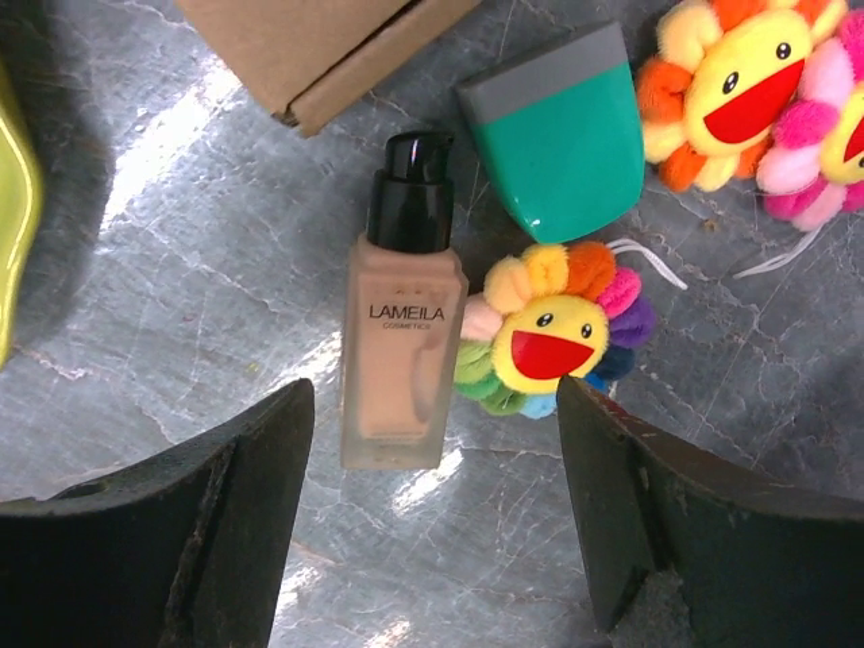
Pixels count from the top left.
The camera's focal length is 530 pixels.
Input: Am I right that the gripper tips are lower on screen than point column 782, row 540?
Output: No.
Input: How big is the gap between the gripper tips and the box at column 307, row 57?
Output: ~91 millimetres.
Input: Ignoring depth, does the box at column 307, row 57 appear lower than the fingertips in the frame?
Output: No.
